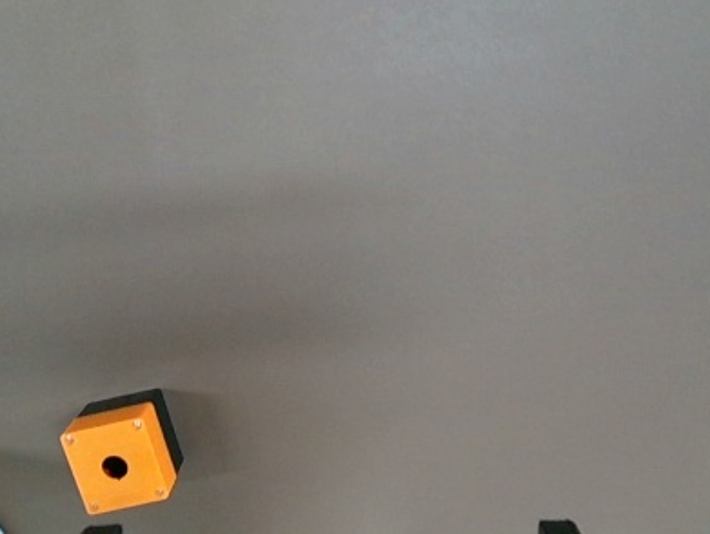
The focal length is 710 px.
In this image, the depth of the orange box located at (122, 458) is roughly 593 millimeters.
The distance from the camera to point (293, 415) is 654 millimeters.
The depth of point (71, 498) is 671 millimeters.
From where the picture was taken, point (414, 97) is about 586 millimeters away.
